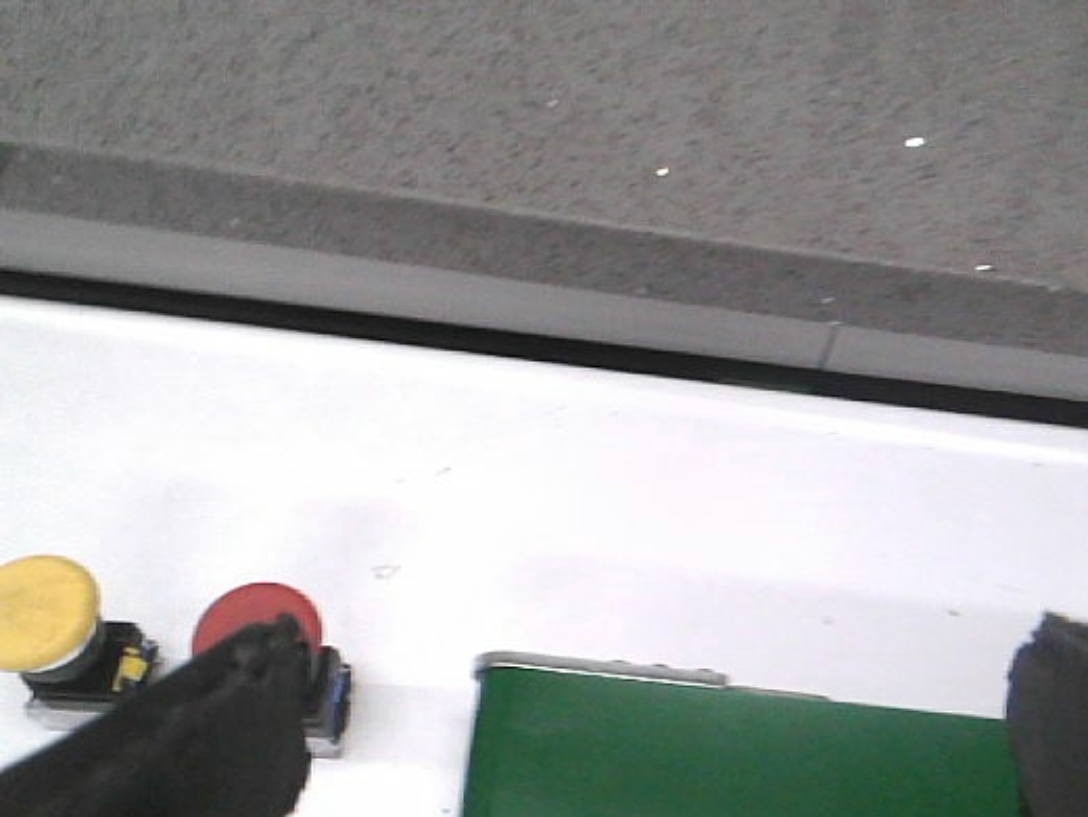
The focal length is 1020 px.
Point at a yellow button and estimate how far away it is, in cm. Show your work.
Pixel: (49, 594)
Edge pixels: (50, 556), (50, 667)
Apparent size = 667 − 556 = 111 px
Real size ≈ 3.5 cm
Depth = focal length × real size ÷ apparent size = 1020 × 3.5 ÷ 111 = 32.2 cm
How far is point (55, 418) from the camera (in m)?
0.43
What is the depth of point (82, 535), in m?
0.41
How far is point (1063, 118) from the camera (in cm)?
47.9
